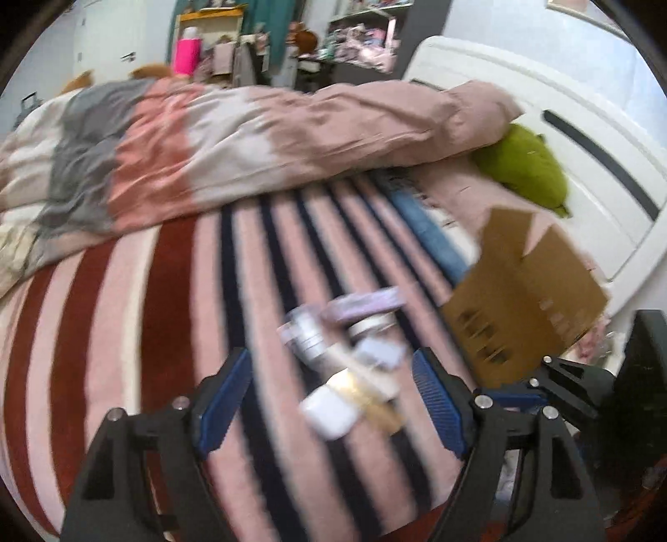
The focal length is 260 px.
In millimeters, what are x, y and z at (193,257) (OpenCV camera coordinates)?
(-199, -35, 327)

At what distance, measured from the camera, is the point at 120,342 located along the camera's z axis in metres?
0.217

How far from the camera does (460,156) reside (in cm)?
63.4

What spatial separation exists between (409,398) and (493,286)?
161 mm

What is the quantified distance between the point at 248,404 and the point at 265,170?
36.7 cm

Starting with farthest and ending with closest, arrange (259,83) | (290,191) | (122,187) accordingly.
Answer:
(259,83)
(290,191)
(122,187)

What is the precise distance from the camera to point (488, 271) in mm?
256

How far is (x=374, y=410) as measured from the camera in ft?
0.783

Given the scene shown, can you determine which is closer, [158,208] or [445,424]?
[445,424]

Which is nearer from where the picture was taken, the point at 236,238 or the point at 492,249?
the point at 492,249

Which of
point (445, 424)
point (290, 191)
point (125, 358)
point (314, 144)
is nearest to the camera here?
point (445, 424)

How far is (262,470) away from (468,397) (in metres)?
0.201

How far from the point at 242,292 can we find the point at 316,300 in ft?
0.311

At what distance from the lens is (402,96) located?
44.6 cm

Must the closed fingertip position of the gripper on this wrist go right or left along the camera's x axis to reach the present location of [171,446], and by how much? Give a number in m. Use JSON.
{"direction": "left", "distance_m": 0.047}

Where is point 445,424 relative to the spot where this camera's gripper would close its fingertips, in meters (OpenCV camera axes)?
(0.041, 0.016, -0.055)

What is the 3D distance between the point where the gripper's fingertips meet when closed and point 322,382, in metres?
0.145

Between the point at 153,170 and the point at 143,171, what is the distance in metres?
0.020

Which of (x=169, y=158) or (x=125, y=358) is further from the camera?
(x=169, y=158)

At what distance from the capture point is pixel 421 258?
430mm

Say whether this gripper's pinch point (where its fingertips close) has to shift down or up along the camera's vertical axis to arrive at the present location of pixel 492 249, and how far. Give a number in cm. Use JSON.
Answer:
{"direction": "up", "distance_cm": 7.0}

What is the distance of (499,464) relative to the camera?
4.5 cm

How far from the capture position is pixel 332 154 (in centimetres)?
43.7

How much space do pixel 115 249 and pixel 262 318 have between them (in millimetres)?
283

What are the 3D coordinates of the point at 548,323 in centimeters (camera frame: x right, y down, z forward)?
(20.3, 3.9, 17.4)

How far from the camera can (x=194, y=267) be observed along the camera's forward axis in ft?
1.043

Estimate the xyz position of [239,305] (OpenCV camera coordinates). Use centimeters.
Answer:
(-11.2, 2.9, 29.6)
